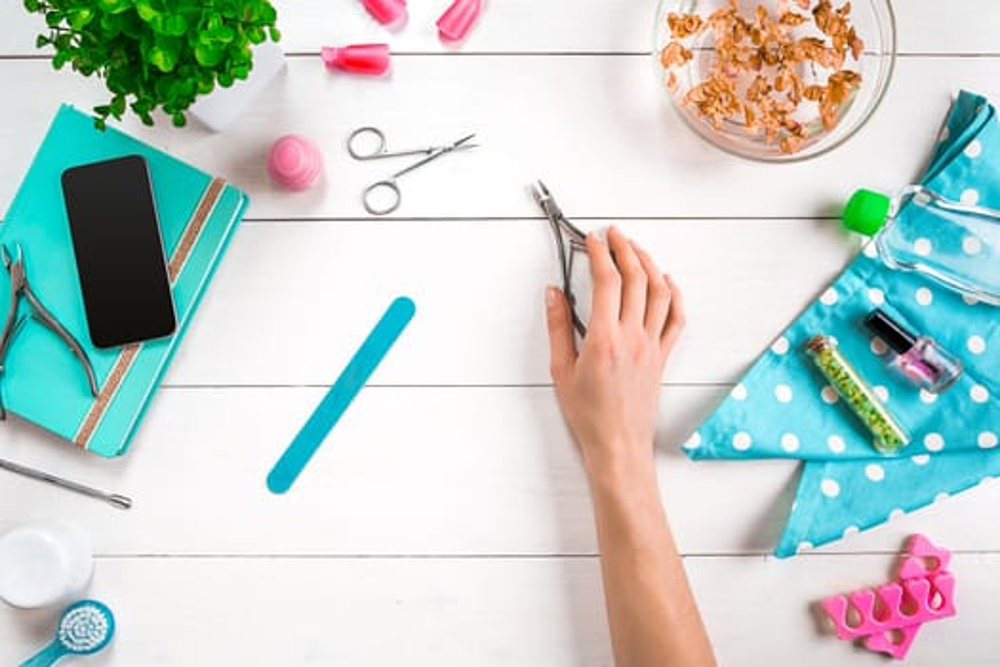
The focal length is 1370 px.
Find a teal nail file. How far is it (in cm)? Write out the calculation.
Location: (341, 395)
Endpoints: (271, 490), (410, 300)
Size in the image = √((410 - 271)² + (490 - 300)²) = 235 px
Real size ≈ 17.9 cm
Depth = focal length · real size / size in the image = 1370 · 17.9 / 235 = 104.4 cm
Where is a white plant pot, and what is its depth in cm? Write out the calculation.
Location: (240, 90)
Endpoints: (200, 122), (280, 50)
Size in the image = √((280 - 200)² + (122 - 50)²) = 108 px
Real size ≈ 8.1 cm
Depth = focal length · real size / size in the image = 1370 · 8.1 / 108 = 102.8 cm
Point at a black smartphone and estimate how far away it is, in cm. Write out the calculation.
Location: (119, 250)
Endpoints: (103, 161), (136, 342)
Size in the image = √((136 - 103)² + (342 - 161)²) = 184 px
Real size ≈ 13.8 cm
Depth = focal length · real size / size in the image = 1370 · 13.8 / 184 = 102.8 cm
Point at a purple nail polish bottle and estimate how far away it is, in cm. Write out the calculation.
Location: (915, 353)
Endpoints: (869, 315), (951, 384)
Size in the image = √((951 - 869)² + (384 - 315)²) = 107 px
Real size ≈ 7.9 cm
Depth = focal length · real size / size in the image = 1370 · 7.9 / 107 = 101.1 cm
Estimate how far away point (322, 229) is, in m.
1.050
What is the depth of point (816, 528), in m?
1.032
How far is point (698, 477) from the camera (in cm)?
104.8
